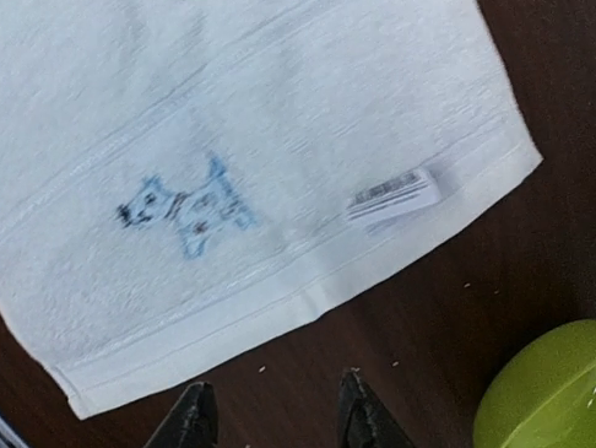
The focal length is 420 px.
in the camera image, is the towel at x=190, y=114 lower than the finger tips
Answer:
no
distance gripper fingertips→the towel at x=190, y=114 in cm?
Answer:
9.9 centimetres
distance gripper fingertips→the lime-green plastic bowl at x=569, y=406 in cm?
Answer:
19.5 centimetres
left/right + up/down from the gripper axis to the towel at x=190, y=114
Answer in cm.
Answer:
left: 3.1 centimetres / up: 5.0 centimetres
